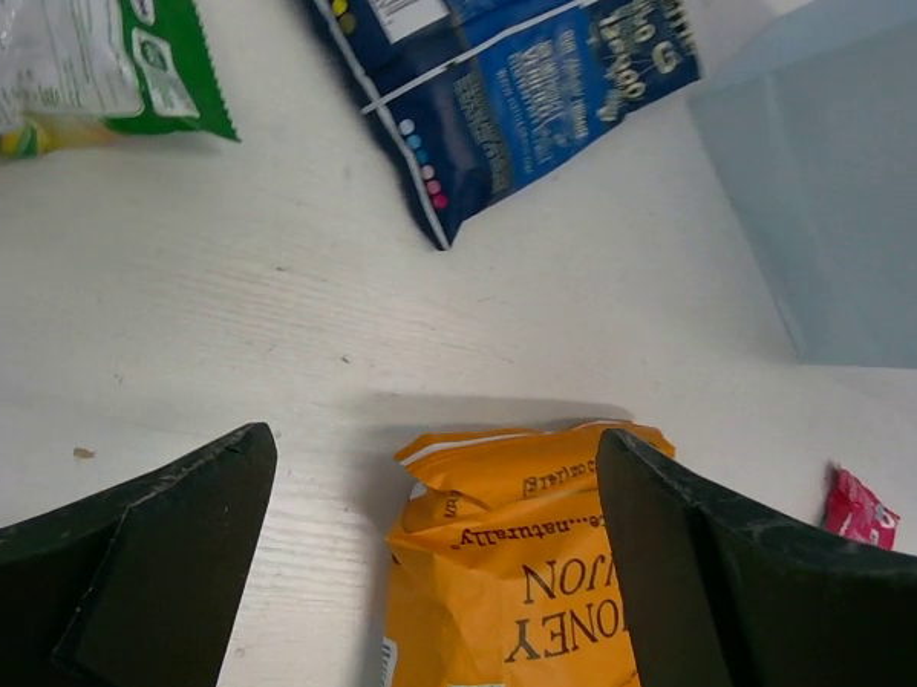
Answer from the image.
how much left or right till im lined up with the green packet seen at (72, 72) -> left 11.4 cm
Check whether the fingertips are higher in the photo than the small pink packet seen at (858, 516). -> yes
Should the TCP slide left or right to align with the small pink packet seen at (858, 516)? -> right
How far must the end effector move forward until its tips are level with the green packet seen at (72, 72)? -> 10.6 cm
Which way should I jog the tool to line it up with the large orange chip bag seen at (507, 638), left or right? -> right
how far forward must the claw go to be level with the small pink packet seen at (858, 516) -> 12.1 cm
